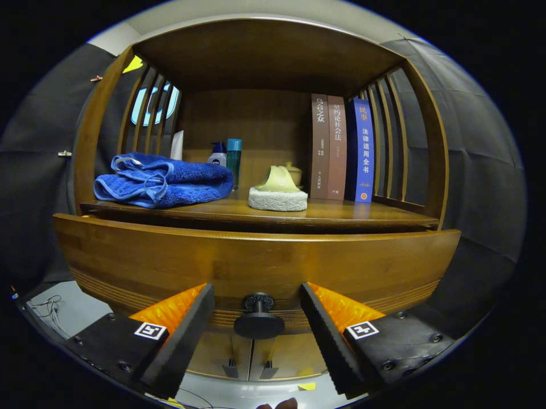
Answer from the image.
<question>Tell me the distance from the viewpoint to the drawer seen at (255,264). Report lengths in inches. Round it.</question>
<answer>5</answer>
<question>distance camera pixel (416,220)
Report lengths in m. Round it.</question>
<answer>0.19</answer>
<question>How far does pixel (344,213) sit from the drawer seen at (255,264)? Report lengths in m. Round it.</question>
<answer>0.13</answer>
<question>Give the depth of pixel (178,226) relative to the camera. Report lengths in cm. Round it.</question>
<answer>17</answer>
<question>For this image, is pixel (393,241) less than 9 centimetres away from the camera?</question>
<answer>nope</answer>
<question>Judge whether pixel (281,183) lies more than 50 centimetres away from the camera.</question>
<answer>nope</answer>
